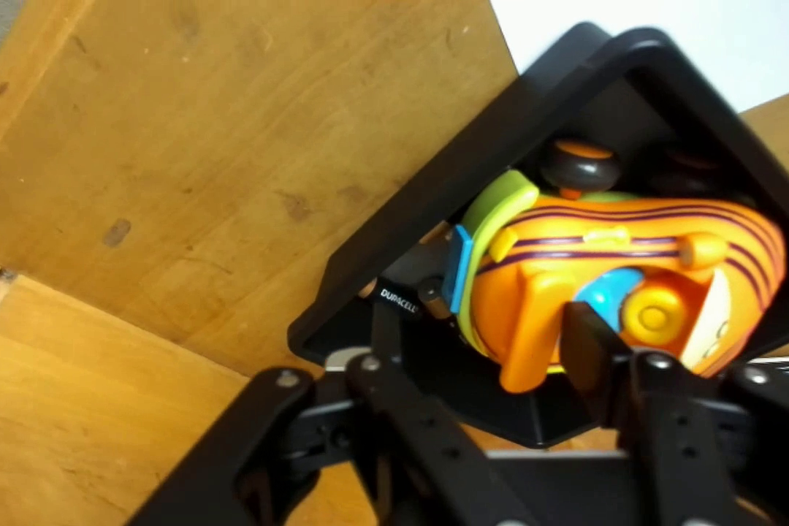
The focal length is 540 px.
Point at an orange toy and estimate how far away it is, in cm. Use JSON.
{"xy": [700, 247], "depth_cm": 16.2}
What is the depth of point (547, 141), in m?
0.19
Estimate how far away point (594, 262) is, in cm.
16.8
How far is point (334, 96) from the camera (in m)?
0.19
